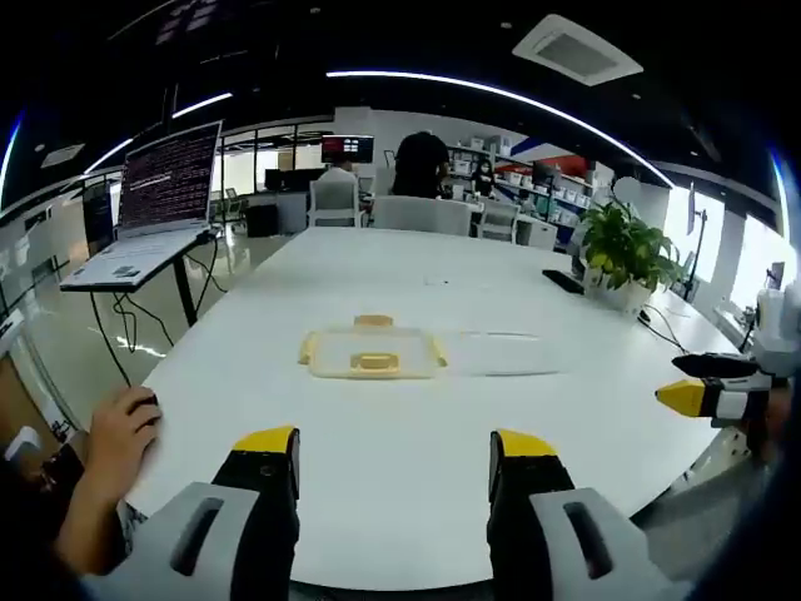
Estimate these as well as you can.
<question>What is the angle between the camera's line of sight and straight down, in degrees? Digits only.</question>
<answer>64</answer>
